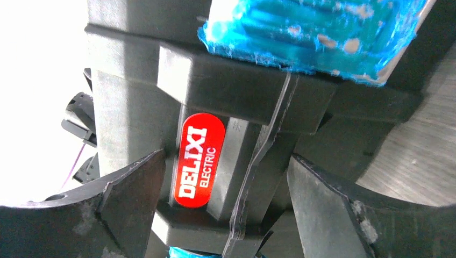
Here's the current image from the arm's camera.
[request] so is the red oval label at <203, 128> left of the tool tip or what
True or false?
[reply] True
